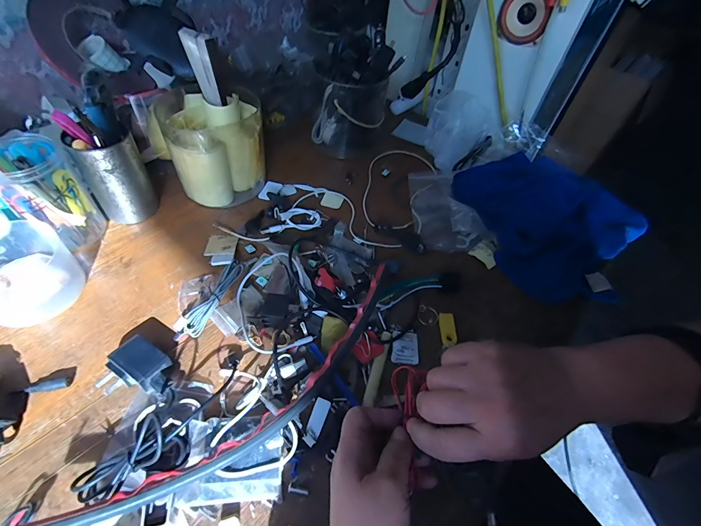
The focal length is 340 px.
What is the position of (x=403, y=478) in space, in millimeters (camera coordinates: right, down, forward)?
(34, 137, 218)

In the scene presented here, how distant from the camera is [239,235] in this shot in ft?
1.511

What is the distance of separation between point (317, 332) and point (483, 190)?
0.316 m

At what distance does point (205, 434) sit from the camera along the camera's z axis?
29.4cm

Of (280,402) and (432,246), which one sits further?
(432,246)

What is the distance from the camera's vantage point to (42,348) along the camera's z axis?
34.7 centimetres

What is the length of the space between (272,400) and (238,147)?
32.3cm

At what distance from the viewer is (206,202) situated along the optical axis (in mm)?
485

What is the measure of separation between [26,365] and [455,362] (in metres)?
0.404

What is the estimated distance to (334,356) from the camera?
1.091 ft

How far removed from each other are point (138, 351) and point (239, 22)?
23.14 inches

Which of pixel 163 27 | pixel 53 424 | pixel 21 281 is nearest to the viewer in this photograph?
pixel 53 424

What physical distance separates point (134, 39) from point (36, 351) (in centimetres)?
36.6

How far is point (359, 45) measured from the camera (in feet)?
1.784

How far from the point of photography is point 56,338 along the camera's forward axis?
354 millimetres

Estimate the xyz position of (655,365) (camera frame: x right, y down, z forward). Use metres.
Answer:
(0.218, 0.073, 0.245)

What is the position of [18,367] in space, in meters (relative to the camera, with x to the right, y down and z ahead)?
(-0.323, 0.101, 0.332)

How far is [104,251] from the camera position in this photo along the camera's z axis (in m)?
0.428

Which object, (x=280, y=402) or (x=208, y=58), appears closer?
(x=280, y=402)

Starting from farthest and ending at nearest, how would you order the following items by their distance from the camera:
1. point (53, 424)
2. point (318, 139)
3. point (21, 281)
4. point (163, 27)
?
1. point (318, 139)
2. point (163, 27)
3. point (21, 281)
4. point (53, 424)

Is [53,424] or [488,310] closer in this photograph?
[53,424]

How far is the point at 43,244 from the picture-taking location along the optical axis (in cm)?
39.4

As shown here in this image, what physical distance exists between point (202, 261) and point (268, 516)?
28.6cm
